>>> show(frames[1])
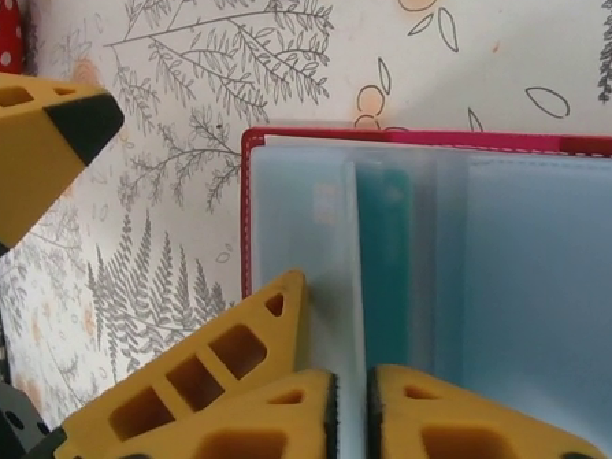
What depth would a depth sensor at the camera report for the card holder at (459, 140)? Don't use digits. Eleven centimetres
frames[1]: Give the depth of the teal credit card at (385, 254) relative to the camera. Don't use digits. Twelve centimetres
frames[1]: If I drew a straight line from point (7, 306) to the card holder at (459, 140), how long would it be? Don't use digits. Forty-six centimetres
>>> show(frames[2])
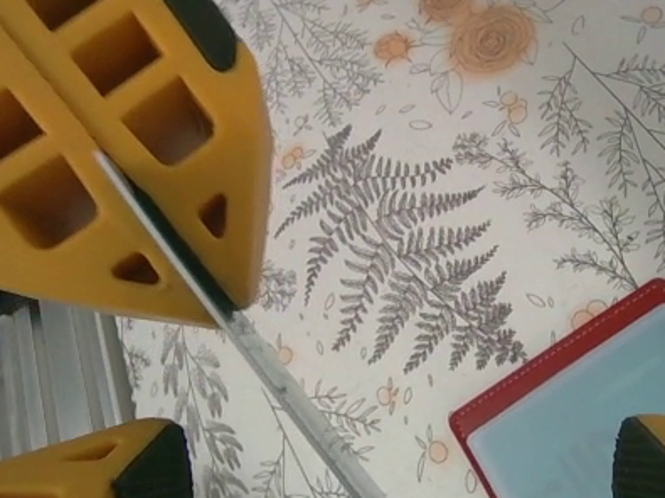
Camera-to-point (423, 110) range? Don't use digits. Thirty-three centimetres
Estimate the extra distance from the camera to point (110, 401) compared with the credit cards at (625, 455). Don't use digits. Twenty-eight centimetres
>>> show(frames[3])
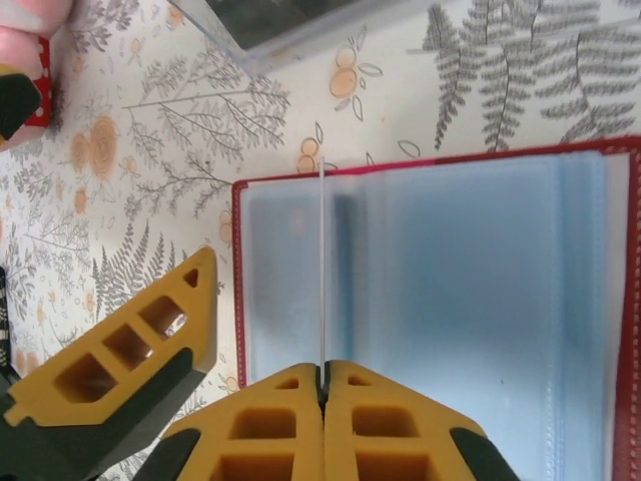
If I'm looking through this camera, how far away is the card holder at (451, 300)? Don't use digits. Thirteen centimetres
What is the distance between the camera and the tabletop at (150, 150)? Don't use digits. Twenty-five centimetres
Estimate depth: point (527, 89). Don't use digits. Twelve centimetres
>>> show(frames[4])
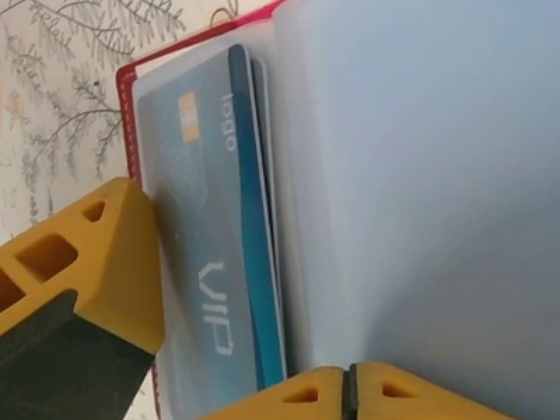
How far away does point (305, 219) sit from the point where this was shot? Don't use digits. Ten centimetres
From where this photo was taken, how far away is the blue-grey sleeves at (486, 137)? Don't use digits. Seven centimetres
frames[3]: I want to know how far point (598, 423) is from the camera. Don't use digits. Ten centimetres
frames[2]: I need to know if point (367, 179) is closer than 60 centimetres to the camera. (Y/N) Y
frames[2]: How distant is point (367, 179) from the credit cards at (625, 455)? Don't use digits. Twenty-six centimetres
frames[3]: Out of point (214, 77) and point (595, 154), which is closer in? Point (595, 154)
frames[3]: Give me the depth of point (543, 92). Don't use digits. Twelve centimetres
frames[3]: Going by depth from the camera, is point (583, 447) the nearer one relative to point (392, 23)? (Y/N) Y
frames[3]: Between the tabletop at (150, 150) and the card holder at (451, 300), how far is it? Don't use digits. Twenty-one centimetres
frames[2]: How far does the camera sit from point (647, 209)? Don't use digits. Twenty-seven centimetres
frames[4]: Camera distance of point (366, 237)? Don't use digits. Nine centimetres
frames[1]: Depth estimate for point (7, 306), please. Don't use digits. Forty-seven centimetres
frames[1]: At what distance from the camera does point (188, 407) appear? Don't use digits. Eleven centimetres
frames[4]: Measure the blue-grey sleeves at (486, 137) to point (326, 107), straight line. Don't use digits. Three centimetres
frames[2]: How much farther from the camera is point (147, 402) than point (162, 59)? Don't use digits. Twenty-six centimetres
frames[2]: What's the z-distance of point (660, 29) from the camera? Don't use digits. Twenty-nine centimetres
